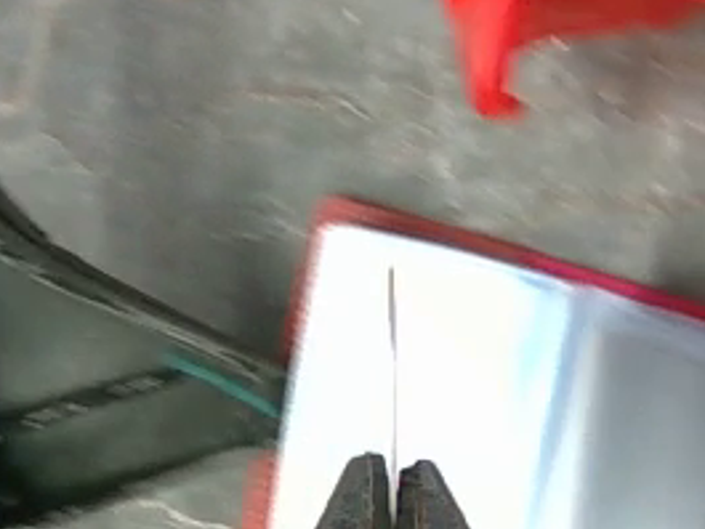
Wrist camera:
What's the straight distance from the spot at pixel 599,299 over to the spot at pixel 429,208, in millimeters? Use a full sentence. A straight line from the spot at pixel 599,299 to the spot at pixel 429,208 would be 49 mm long.
Camera-to-spot at pixel 429,208 range, in millimeters? Use a full sentence. Relative to the camera, the spot at pixel 429,208 sits at a depth of 233 mm.
Find out if the spot at pixel 480,426 is farther than 120 mm from the camera
(yes/no) Yes.
how far is the spot at pixel 336,368 from the spot at pixel 426,346 in real life
Give it in millimeters. Use a full sentence. The spot at pixel 426,346 and the spot at pixel 336,368 sit about 23 mm from each other.
Are the camera and the spot at pixel 426,346 separated by more than 300 mm? (yes/no) No.
Could you estimate how far the spot at pixel 599,299 is from the camera, in millimeters? Use a full sentence. Relative to the camera, the spot at pixel 599,299 sits at a depth of 201 mm.
What's the as-the-crow-flies distance from the spot at pixel 480,426 to the spot at pixel 693,17, in millimeters? Use a full sentence. Measured in 3D, the distance from the spot at pixel 480,426 to the spot at pixel 693,17 is 90 mm.
